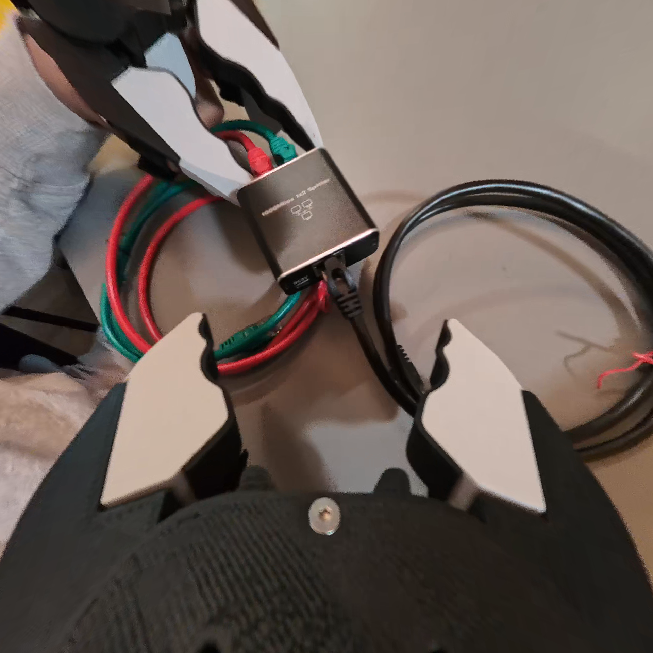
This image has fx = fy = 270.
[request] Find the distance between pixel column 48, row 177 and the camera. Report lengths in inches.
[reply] 8.3in
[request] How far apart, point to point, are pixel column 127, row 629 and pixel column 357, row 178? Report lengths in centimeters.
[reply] 22.4cm
